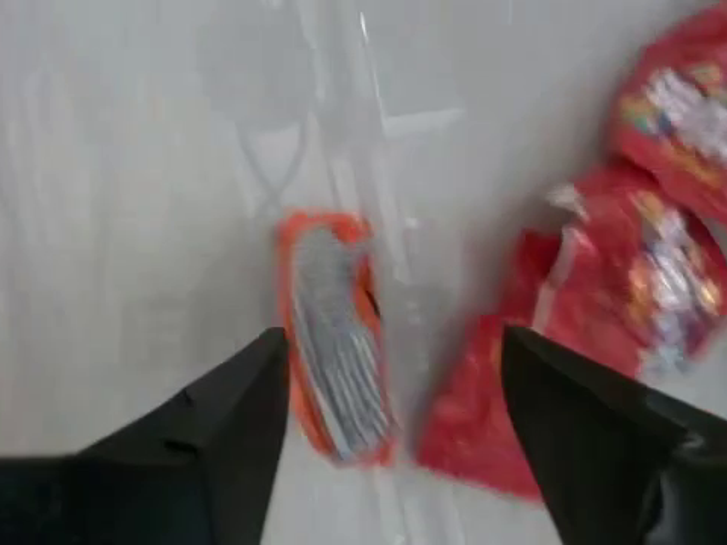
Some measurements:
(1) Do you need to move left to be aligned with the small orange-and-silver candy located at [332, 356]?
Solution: Yes.
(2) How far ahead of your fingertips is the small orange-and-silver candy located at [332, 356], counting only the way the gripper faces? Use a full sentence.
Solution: In the gripper's forward direction, the gap from the tips to the small orange-and-silver candy located at [332, 356] measures 24 millimeters.
